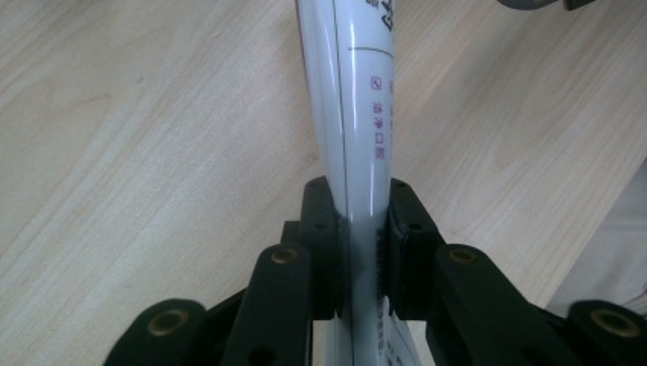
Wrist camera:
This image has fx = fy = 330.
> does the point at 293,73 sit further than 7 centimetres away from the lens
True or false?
True
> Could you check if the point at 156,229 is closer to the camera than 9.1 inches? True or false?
True
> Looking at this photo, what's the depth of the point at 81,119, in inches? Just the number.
5.6
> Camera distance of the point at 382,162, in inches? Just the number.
3.0
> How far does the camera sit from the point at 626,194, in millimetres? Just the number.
246
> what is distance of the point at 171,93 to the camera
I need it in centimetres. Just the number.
15.0
